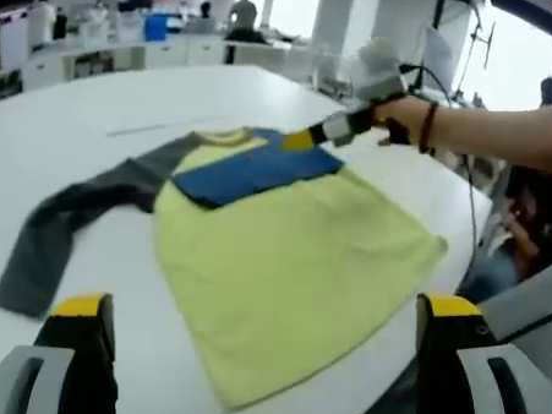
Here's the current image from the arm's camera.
What's the depth of the surface at (156, 72) in this frame? The surface at (156, 72) sits about 83.0 cm away.
Can you tell if the surface at (137, 370) is more than 8 cm away from the camera? Return a boolean. True
Has the surface at (91, 229) got more than 40 cm of space between it and the camera? Return a boolean. False
what depth is the surface at (392, 382) at Looks like 18.7 cm.
